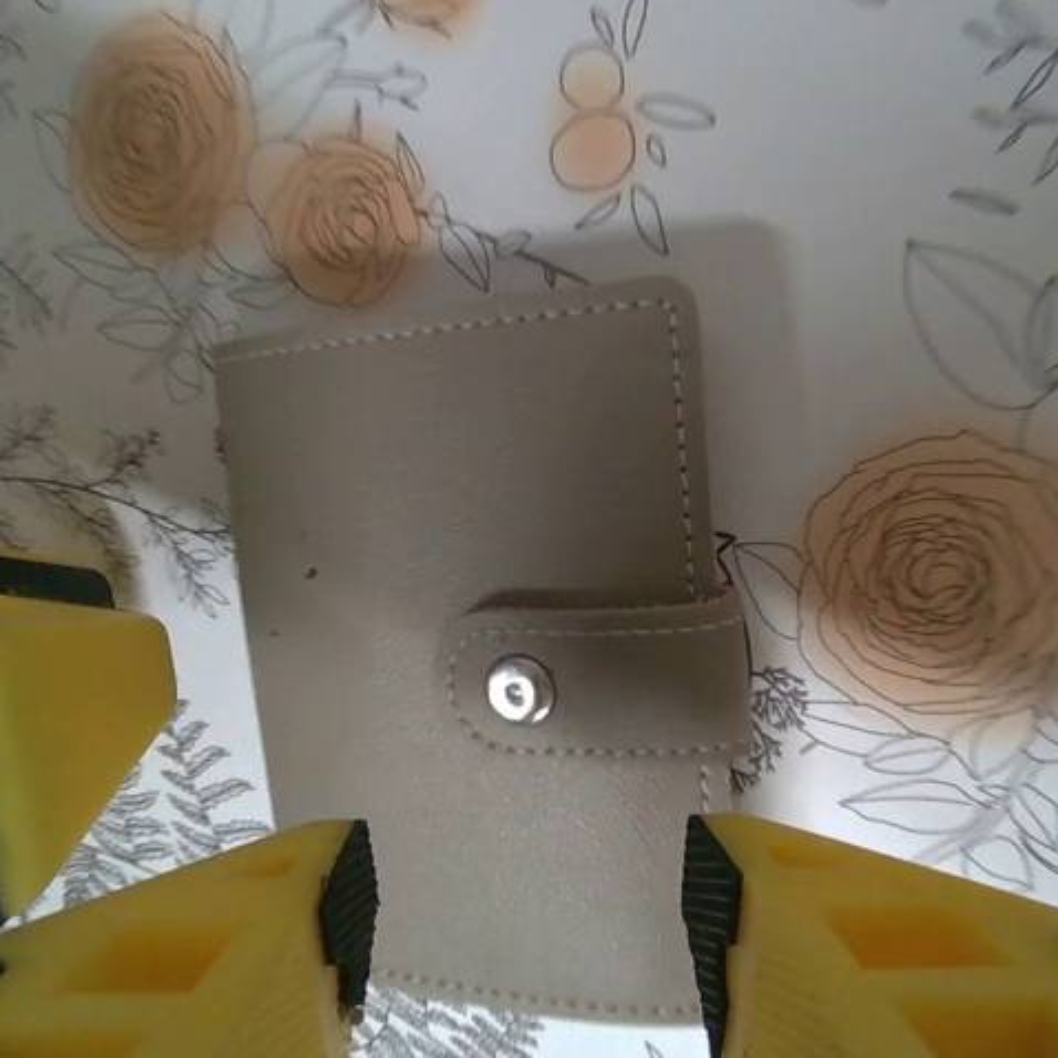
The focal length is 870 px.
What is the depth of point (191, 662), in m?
0.166
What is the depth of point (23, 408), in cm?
17.1
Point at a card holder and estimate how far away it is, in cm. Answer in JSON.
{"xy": [470, 550], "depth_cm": 12.4}
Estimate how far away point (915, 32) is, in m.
0.108
